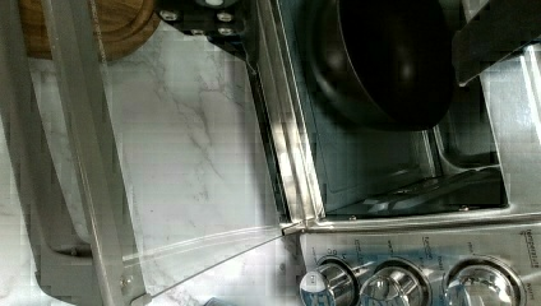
What's the distance from my viewpoint to the round plain black bowl? 402mm
The surface at <341, 195> is how far from the camera? 362mm
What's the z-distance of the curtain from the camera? The camera can't see the curtain from here.
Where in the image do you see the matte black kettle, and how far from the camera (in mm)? I don't see any matte black kettle in this image.
What's the distance between the surface at <296, 18> and the surface at <396, 156>? 186mm
